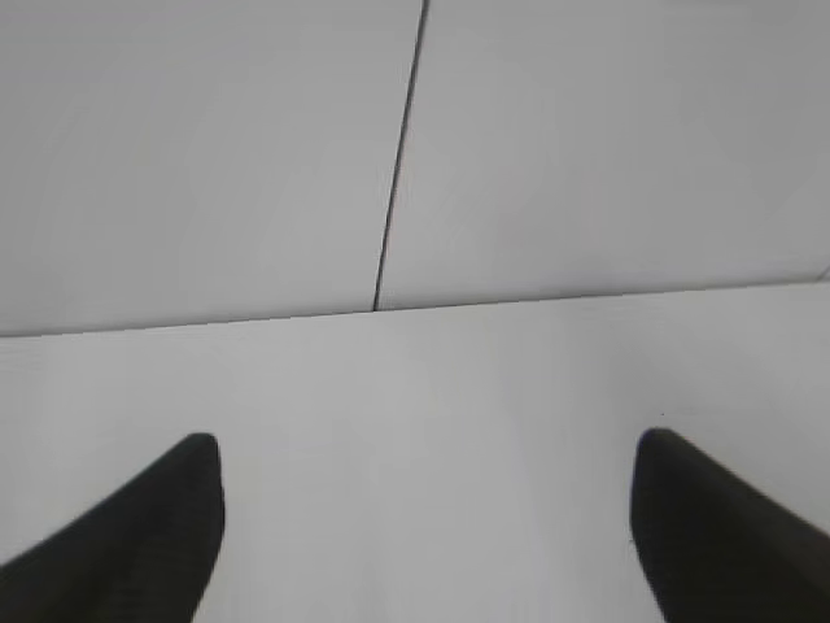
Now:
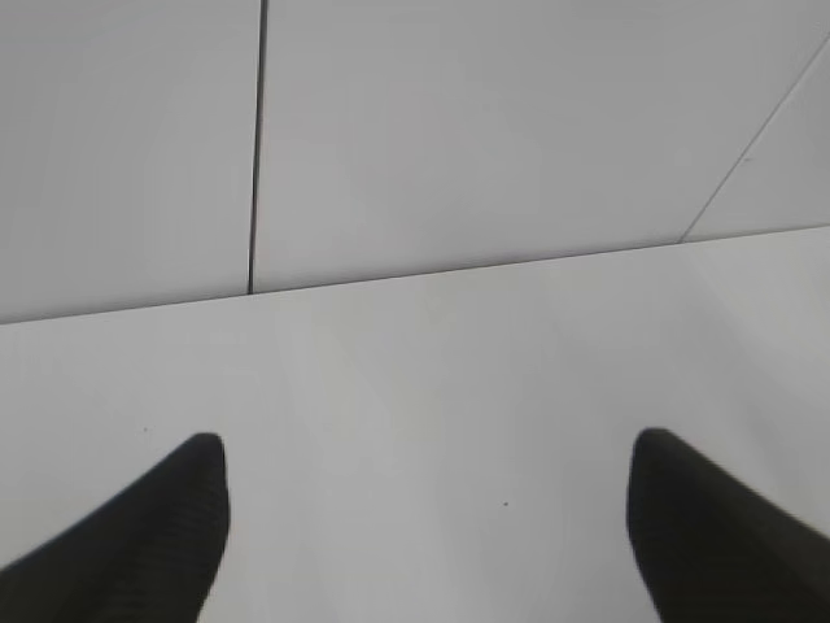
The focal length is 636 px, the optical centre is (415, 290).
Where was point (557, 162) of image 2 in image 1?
[683, 196]
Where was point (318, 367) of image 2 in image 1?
[434, 386]
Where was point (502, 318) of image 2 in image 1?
[616, 350]
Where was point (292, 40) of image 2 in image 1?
[437, 77]
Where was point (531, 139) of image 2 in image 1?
[658, 172]
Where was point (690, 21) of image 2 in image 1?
out of view
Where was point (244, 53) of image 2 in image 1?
[393, 89]
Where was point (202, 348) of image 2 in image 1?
[328, 359]
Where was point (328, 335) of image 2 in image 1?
[444, 355]
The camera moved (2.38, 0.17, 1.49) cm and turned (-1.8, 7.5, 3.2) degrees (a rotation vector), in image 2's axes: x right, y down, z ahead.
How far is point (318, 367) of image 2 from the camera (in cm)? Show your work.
Same point in image 1: (434, 386)
Lens distortion: small
Corrected for the turn = (434, 386) rotated by (1.8, -7.5, -3.2) degrees = (355, 367)
Disparity in x = 355 − 318 = 37 px
Pixels from centre = 355 − 415 = -60 px
Depth = (focal length × move right − pixels from centre × move ahead) / disparity = (636 × 2.38 − (-60) × 1.49) / 37 = (1513.68 − (-89.4)) / 37 = 1603.08 / 37 = 43.3 cm
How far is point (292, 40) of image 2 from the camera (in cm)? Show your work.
Same point in image 1: (437, 77)
Lens distortion: small
Corrected for the turn = (437, 77) rotated by (1.8, -7.5, -3.2) degrees = (341, 55)
Disparity in x = 341 − 292 = 49 px
Pixels from centre = 341 − 415 = -74 px
Depth = (focal length × move right − pixels from centre × move ahead) / disparity = (636 × 2.38 − (-74) × 1.49) / 49 = (1513.68 − (-110.26)) / 49 = 1623.94 / 49 = 33.1 cm
